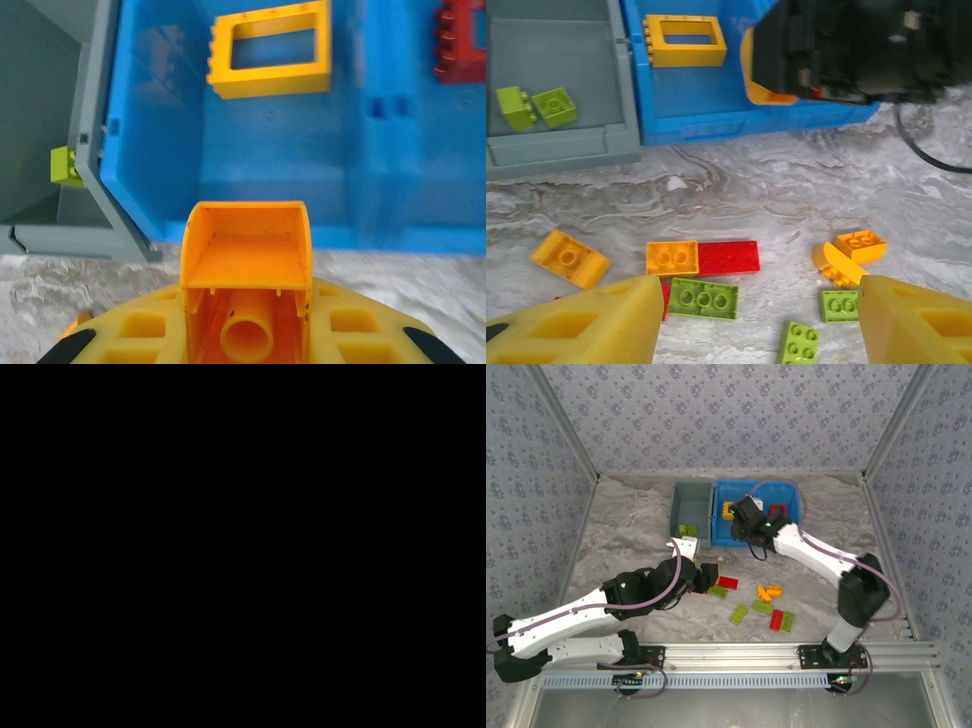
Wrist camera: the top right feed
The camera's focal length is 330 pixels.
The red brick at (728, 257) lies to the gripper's left.
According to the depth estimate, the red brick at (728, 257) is 32.6 centimeters from the camera.
